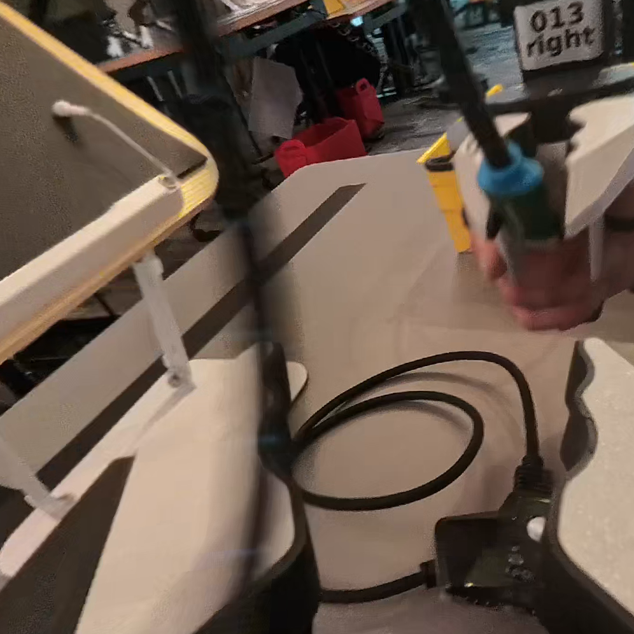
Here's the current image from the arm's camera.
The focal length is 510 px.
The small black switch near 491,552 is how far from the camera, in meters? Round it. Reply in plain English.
Roughly 0.2 meters.
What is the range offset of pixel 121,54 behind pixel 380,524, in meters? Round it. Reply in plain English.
2.3 meters.
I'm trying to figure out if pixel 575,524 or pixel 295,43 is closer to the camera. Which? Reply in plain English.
It's pixel 575,524.
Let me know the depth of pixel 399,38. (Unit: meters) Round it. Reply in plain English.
I'd say 4.2 meters.
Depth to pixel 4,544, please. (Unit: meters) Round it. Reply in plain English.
Estimated at 0.4 meters.
